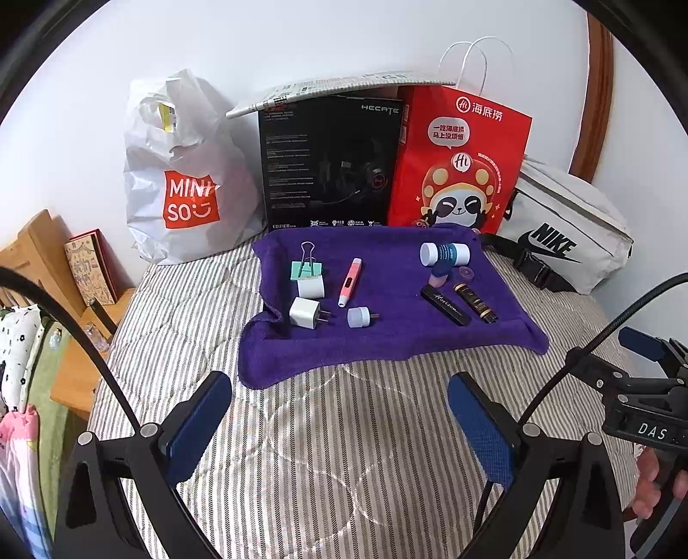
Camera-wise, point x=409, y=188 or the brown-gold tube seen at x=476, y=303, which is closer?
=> The brown-gold tube seen at x=476, y=303, by the look of it.
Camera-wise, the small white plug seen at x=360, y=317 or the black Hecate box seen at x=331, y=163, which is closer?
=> The small white plug, by the look of it.
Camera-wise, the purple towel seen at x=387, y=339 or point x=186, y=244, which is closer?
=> The purple towel seen at x=387, y=339, by the look of it.
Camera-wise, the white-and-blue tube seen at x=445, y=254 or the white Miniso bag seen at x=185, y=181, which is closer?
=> The white Miniso bag, by the look of it.
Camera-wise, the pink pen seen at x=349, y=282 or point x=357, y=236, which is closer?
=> The pink pen seen at x=349, y=282, by the look of it.
